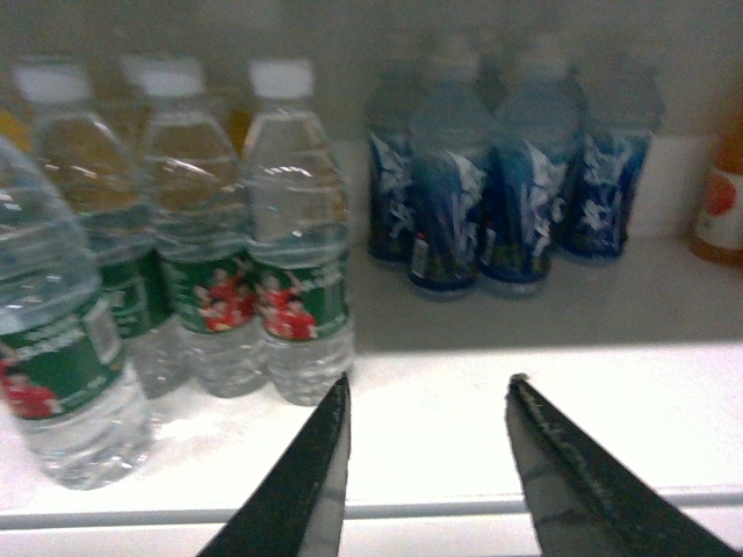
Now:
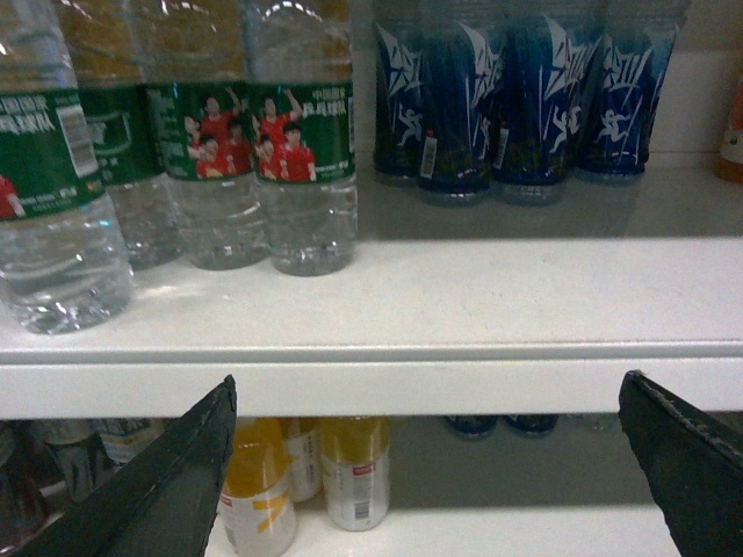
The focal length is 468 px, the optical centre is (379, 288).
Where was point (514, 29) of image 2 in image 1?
[499, 149]
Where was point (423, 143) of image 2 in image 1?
[414, 240]
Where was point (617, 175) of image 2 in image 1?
[597, 258]
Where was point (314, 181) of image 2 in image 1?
[314, 338]
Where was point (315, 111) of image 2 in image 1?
[313, 285]
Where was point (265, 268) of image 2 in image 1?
[269, 394]
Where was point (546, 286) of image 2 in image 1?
hidden
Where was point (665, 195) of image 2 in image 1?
[642, 280]
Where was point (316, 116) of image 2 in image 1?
[315, 289]
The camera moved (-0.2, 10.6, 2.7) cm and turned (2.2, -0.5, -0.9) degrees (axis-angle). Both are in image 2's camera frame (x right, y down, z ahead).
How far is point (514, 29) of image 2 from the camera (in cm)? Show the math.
In image 1: (499, 149)
Lens distortion: small
Corrected for the turn = (499, 149) rotated by (-2.2, 0.5, 0.9) degrees = (504, 170)
Shift in y = 170 - 29 = 141 px
Pixels from centre = 170 - 288 = -118 px
Depth = (focal length · move down - pixels from centre · move ahead) / shift = (468 · 10.6 - (-118) · 2.7) / 141 = (4960.8 - (-318.6)) / 141 = 5279.4 / 141 = 37.4 cm
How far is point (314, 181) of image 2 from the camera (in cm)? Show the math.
In image 1: (314, 338)
Lens distortion: small
Corrected for the turn = (314, 338) rotated by (-2.2, 0.5, 0.9) degrees = (317, 355)
Shift in y = 355 - 181 = 174 px
Pixels from centre = 355 - 288 = 67 px
Depth = (focal length · move down - pixels from centre · move ahead) / shift = (468 · 10.6 - 67 · 2.7) / 174 = (4960.8 - 180.9) / 174 = 4779.9 / 174 = 27.5 cm
